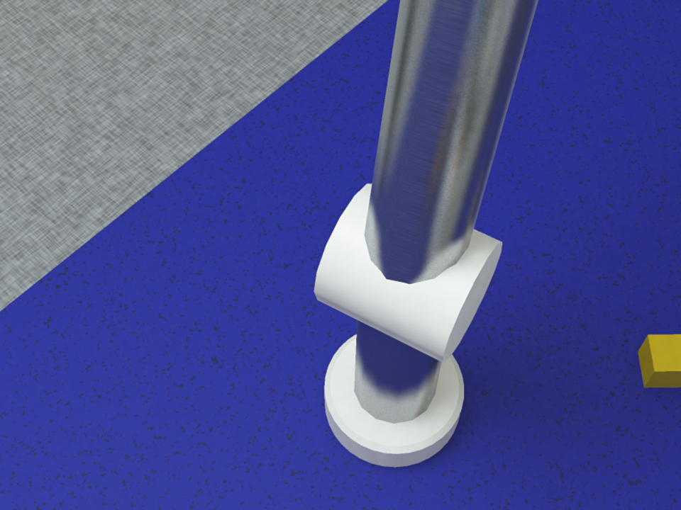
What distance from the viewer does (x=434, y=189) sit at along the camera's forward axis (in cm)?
50.1

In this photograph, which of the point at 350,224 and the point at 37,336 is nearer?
the point at 350,224

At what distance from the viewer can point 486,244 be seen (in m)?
0.57

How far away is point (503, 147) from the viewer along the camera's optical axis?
34.90 inches

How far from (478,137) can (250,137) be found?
0.44 metres

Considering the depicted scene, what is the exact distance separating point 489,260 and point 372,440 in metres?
0.20

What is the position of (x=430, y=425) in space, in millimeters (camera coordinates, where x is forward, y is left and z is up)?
(723, -62, -117)

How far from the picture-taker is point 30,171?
6.600 feet

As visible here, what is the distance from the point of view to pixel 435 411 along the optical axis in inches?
28.67

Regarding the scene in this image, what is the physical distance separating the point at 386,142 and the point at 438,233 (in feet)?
0.19

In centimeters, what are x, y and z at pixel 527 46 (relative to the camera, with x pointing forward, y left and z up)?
(94.3, -16.8, 18.7)

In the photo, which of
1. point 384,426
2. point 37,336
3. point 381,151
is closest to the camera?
point 381,151

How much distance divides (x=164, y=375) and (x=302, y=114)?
0.26m

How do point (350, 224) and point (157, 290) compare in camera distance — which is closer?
point (350, 224)

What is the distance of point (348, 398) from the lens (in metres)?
0.73

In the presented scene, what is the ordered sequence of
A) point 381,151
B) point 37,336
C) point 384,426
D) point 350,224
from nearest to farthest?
point 381,151, point 350,224, point 384,426, point 37,336

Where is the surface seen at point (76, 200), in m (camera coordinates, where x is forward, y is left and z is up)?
(1.979, 0.496, 0.102)

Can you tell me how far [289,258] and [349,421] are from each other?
0.529 feet

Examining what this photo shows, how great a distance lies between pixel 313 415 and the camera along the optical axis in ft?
2.50

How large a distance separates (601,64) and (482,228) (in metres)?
0.21

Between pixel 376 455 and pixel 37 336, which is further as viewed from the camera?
pixel 37 336

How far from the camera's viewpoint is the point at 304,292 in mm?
815

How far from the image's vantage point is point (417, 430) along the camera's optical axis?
72.1cm
